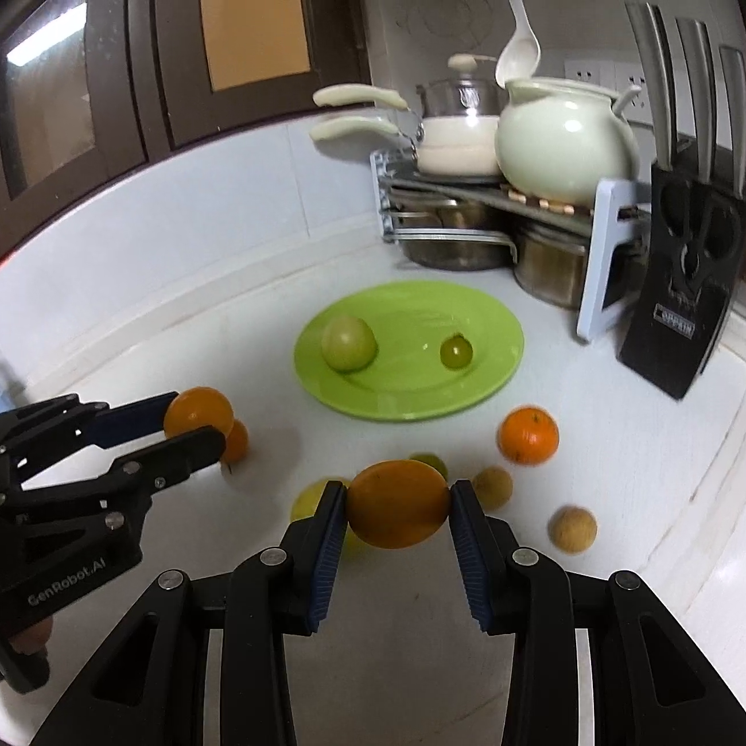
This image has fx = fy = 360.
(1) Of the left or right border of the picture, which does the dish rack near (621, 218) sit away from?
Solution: left
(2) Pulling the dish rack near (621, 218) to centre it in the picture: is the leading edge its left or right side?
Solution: left
